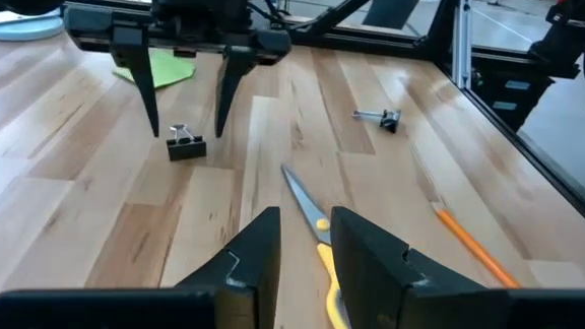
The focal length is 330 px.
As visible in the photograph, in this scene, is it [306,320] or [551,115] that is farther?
[551,115]

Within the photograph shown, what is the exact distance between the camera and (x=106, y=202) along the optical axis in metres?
0.242

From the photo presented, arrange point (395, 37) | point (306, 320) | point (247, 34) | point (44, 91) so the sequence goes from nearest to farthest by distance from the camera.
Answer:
point (306, 320) < point (247, 34) < point (44, 91) < point (395, 37)

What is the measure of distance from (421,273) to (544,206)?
334 mm

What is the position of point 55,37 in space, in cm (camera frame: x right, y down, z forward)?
(-34.3, -18.5, 46.1)

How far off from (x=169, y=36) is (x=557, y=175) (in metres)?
0.416

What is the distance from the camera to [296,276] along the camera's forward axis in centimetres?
21.9

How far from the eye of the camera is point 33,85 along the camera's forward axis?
35.1 cm

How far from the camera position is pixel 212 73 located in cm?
43.9

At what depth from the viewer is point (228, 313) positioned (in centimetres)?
3.7

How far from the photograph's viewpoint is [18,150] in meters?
0.270

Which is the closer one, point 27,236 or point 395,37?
point 27,236

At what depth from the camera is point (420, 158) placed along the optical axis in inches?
13.87

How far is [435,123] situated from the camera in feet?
1.376

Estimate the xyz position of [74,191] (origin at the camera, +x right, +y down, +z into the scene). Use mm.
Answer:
(-168, 21, 246)

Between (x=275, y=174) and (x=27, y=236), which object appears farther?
(x=275, y=174)

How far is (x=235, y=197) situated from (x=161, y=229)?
6.2cm

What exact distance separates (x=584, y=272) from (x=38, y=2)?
0.658 metres

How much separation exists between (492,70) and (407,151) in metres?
0.387

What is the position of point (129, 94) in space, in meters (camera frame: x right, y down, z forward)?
(-0.185, -0.079, 0.366)

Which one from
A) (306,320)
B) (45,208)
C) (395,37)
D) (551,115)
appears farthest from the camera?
(551,115)

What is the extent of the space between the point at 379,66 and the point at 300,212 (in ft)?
1.223

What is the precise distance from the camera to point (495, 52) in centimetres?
63.6
